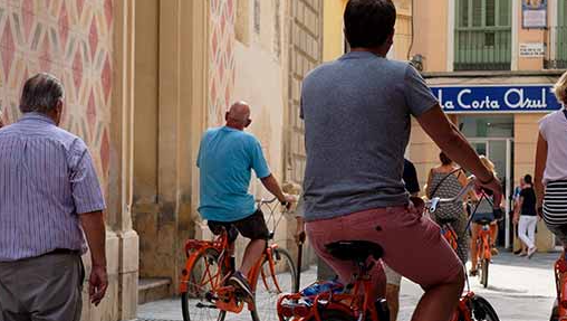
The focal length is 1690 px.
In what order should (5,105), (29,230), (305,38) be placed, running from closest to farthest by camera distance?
1. (29,230)
2. (5,105)
3. (305,38)

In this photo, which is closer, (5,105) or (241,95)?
(5,105)

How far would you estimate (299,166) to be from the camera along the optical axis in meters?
29.0

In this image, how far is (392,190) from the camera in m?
6.28

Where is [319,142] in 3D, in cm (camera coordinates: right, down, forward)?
(14, -7, 638)

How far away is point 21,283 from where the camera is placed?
769 cm

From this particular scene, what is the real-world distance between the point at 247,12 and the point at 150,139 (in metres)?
4.61

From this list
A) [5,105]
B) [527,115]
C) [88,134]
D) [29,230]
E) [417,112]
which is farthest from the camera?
[527,115]

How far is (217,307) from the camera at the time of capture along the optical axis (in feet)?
43.2

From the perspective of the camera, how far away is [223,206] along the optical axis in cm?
1344

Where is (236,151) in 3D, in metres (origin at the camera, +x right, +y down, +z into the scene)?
(-0.38, -0.07, 13.48)

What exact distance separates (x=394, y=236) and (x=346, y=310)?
1.07 ft

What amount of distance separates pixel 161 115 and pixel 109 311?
15.2 ft

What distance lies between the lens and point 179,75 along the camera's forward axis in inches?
731

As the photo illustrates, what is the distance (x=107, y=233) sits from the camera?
14.7 meters

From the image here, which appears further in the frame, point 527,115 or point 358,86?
point 527,115

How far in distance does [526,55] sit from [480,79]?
4.00ft

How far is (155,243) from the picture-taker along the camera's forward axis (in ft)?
59.8

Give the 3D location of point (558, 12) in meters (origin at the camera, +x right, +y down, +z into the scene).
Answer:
(6.51, -3.48, 40.06)

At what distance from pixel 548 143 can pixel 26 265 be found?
3.58 meters

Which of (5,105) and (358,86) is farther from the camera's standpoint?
(5,105)

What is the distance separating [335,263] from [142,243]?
11955 millimetres

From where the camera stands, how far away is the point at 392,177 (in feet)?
20.7
